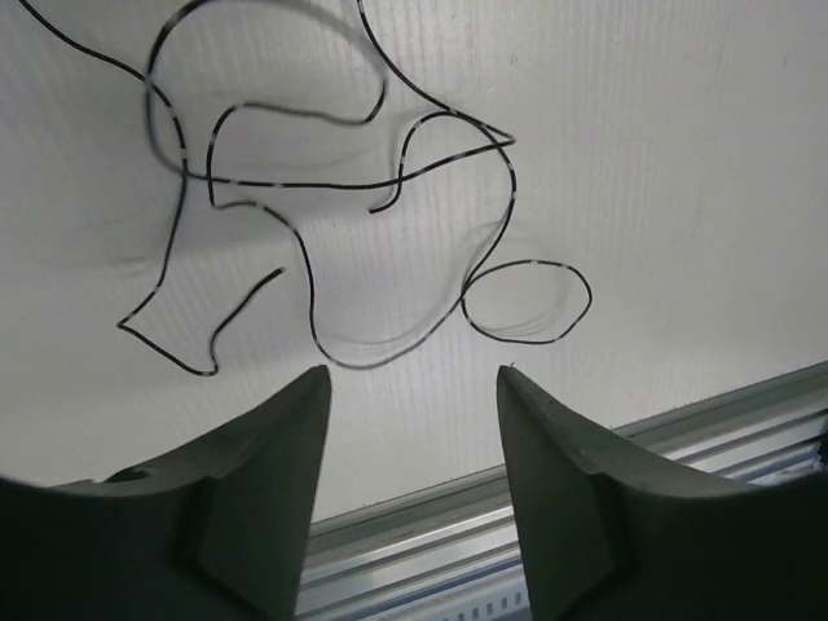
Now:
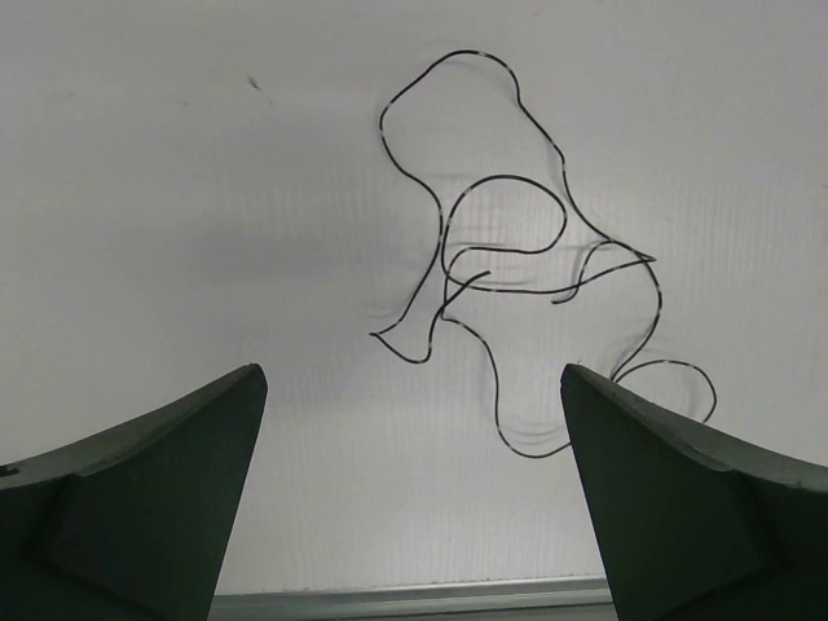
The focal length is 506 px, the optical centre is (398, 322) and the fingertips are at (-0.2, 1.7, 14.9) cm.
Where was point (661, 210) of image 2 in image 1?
[507, 48]
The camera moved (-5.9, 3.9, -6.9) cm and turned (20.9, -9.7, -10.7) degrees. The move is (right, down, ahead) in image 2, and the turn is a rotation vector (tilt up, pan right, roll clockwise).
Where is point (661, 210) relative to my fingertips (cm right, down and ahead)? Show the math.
Same point in image 1: (507, 48)
Lens distortion: small
Without the rotation = (507, 48) rotated by (-20.9, 9.7, 10.7) degrees = (614, 276)
Parallax in y = 276 - 210 = 66 px
Pixels from centre = 276 - 322 = -46 px
Depth = (focal length * move down - pixels from centre * move ahead) / parallax = (506 * 3.9 - (-46) * (-6.9)) / 66 = (1973.4 - 317.4) / 66 = 1656 / 66 = 25.1 cm
Right of the camera ≈ 13.6 cm
Down from the camera ≈ -5.7 cm
From the fingertips = (right, down, depth) - fingertips = (13.6, -5.7, 25.1) - (-0.2, 1.7, 14.9) = (13.8, -7.4, 10.2) cm
Would closing now pinch that exact spot? no
